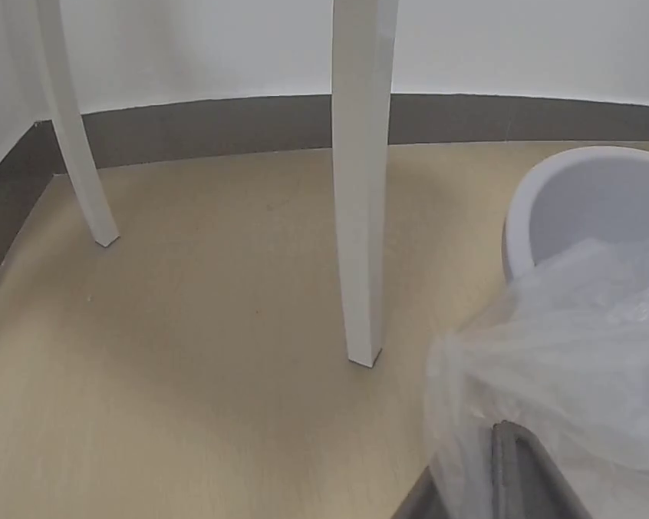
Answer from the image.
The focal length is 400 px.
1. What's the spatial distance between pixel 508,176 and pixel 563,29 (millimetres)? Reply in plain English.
The segment joining pixel 508,176 and pixel 563,29 has a length of 281 mm.
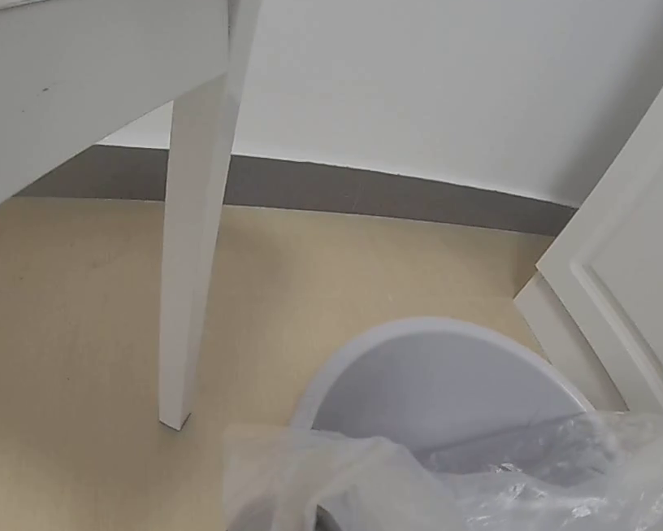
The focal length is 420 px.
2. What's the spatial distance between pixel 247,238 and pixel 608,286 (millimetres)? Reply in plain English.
The segment joining pixel 247,238 and pixel 608,286 has a length of 535 mm.
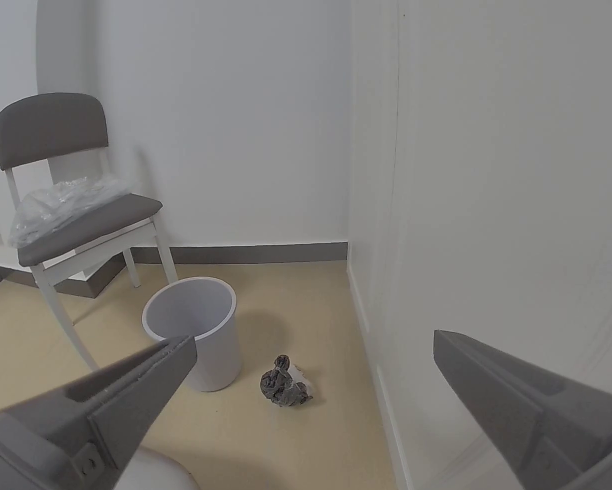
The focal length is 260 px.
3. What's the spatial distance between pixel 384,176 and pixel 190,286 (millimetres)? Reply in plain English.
The segment joining pixel 384,176 and pixel 190,286 has a length of 565 mm.
